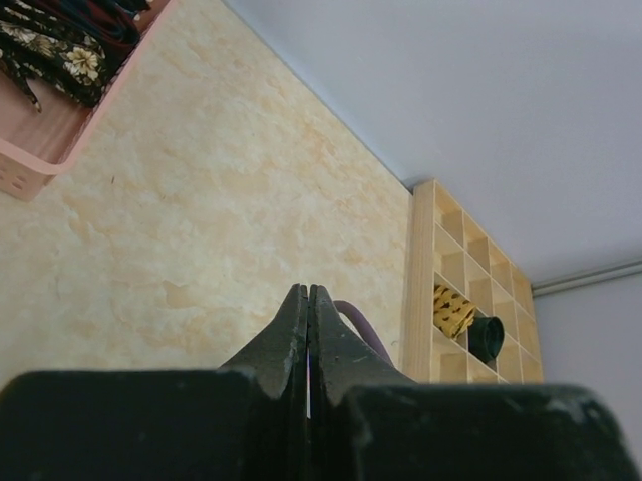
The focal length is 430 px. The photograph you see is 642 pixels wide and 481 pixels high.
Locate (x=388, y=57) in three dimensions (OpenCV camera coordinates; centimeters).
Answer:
(11.2, -30.4, 72.1)

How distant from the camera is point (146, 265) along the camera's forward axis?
17.03 inches

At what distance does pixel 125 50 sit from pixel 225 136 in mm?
171

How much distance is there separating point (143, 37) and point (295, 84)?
1.129ft

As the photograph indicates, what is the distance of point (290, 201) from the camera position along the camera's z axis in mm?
623

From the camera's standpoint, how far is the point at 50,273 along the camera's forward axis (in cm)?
36.6

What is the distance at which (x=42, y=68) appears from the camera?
385mm

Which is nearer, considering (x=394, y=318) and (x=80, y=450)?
(x=80, y=450)

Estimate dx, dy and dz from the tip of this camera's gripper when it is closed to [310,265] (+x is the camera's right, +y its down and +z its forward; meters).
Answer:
(-0.011, 0.015, 0.460)

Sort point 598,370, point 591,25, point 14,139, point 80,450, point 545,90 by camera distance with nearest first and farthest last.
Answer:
point 80,450 → point 14,139 → point 591,25 → point 545,90 → point 598,370

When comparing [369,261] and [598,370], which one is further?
[598,370]

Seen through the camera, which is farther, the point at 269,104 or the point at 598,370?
the point at 598,370

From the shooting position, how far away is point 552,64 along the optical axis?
683 mm

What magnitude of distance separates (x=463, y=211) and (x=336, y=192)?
1.208 ft

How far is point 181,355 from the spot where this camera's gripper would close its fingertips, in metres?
0.325

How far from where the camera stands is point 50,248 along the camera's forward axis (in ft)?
1.223

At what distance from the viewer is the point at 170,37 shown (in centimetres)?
55.8

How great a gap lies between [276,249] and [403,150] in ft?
1.365

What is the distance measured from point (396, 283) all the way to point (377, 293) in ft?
0.217

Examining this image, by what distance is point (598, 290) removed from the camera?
1.020 meters

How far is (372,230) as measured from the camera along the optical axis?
2.468 feet

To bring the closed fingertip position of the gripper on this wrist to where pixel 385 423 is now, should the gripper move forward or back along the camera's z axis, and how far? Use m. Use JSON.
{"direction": "back", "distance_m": 0.117}

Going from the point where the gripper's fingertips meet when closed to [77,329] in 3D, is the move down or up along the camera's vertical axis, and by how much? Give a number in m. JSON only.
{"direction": "down", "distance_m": 0.058}

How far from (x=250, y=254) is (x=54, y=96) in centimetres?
26.5

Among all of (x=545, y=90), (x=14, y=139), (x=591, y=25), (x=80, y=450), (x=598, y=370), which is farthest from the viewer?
(x=598, y=370)

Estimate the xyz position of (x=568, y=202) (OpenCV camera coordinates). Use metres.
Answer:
(0.504, -0.077, 0.893)

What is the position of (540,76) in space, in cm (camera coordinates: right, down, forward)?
(35.2, -26.4, 70.1)
